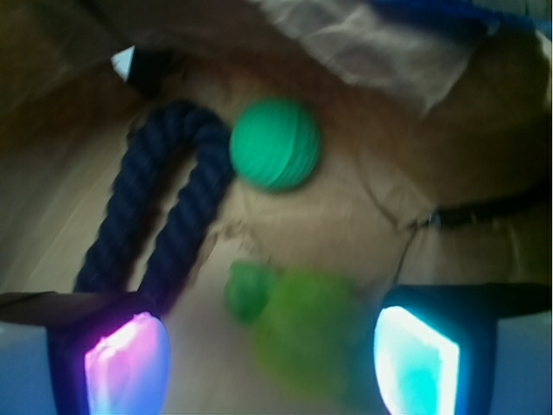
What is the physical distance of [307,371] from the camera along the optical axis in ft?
0.313

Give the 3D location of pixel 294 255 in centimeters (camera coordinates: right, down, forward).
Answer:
(1.5, 2.1, 13.5)

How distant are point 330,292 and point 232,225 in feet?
0.189

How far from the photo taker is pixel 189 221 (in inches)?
4.84

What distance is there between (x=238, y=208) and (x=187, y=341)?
0.063 meters

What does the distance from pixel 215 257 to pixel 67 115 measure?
9.9cm

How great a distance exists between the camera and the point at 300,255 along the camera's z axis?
0.442 ft

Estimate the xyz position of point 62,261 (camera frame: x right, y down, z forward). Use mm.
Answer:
(-93, 23, 127)

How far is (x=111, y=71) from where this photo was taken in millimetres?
136

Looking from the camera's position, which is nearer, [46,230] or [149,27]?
[149,27]

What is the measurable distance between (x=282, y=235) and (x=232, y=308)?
0.043 metres

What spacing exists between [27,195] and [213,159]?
0.293 ft

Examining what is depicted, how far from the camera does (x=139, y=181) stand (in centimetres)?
11.8

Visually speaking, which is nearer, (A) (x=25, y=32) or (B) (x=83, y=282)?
(A) (x=25, y=32)

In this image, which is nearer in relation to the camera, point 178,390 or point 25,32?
point 25,32

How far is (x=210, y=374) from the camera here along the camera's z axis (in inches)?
4.67

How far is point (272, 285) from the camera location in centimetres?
10.4

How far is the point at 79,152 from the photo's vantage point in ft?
0.450

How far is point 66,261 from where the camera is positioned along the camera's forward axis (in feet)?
0.416

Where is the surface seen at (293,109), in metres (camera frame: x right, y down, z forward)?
(0.013, -0.043, 0.118)
